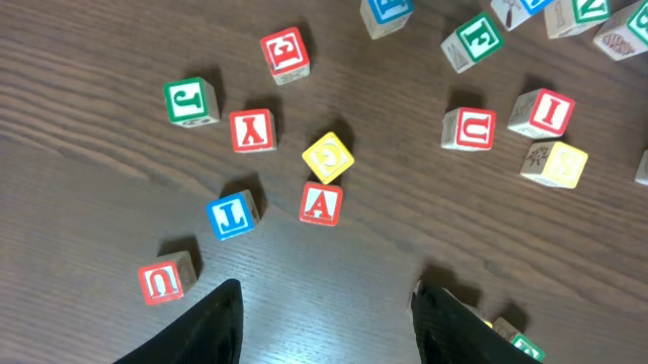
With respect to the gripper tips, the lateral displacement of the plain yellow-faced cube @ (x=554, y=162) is 0.181 m to the right.
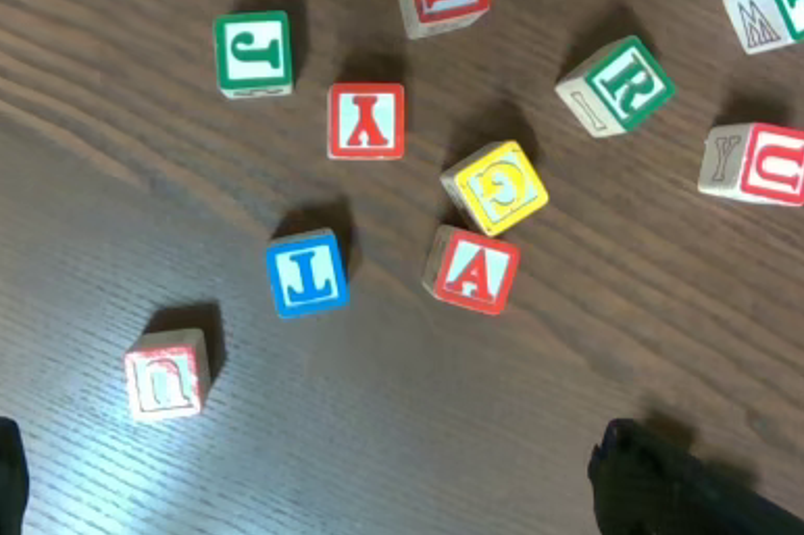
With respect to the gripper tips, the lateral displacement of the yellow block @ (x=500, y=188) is 0.081 m to the right.
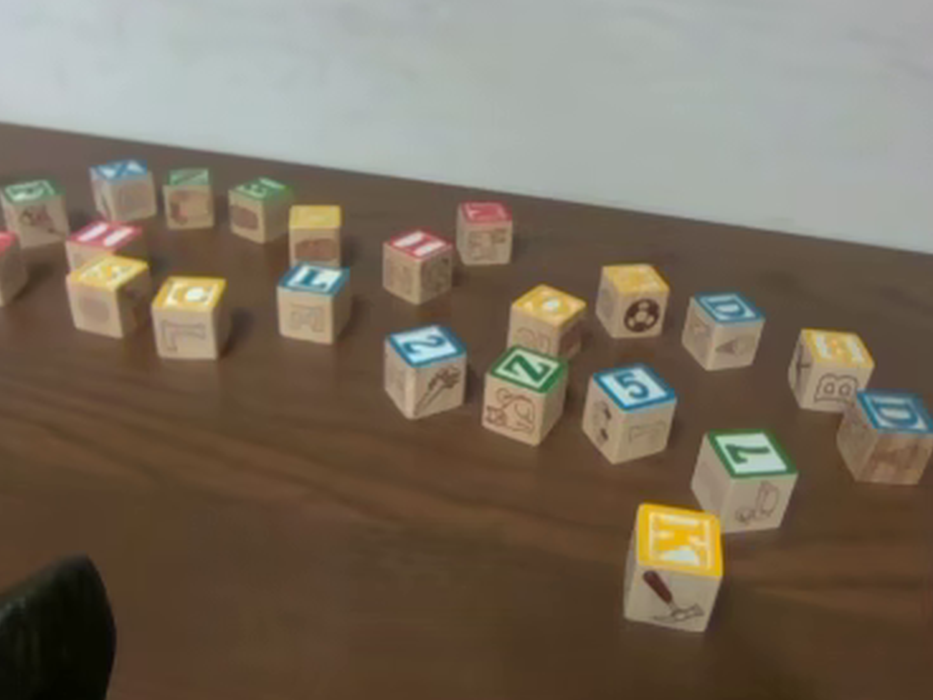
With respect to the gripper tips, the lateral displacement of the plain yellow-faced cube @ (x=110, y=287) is 0.198 m to the left.
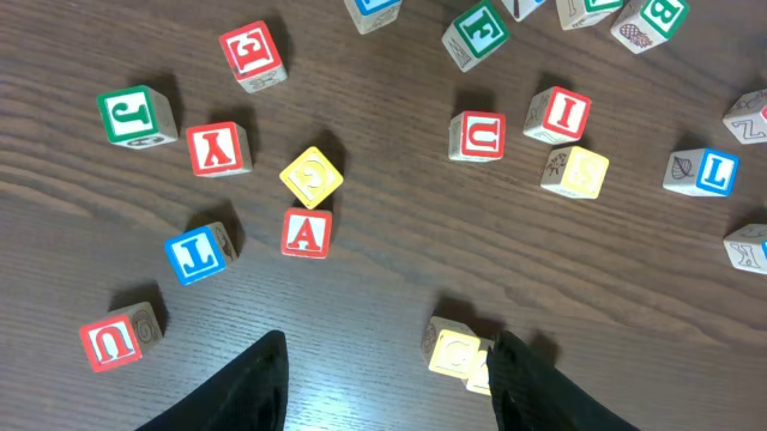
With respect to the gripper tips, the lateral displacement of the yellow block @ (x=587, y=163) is 0.141 m to the right.
